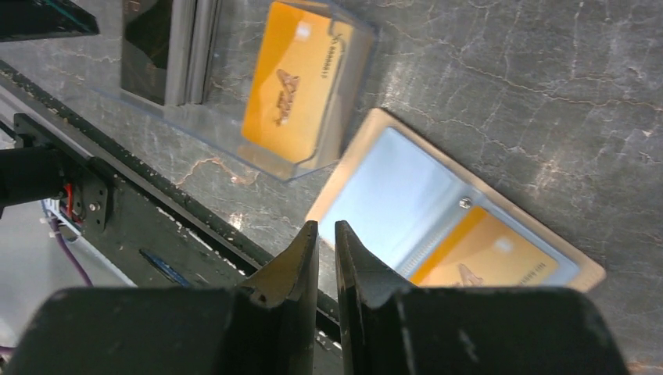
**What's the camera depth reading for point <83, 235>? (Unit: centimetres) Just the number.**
42.3

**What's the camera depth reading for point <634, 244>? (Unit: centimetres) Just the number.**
17.1

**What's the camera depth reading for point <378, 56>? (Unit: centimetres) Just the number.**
21.1

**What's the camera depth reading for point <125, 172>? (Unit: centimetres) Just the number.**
37.1

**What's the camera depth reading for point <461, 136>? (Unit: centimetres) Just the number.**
19.9

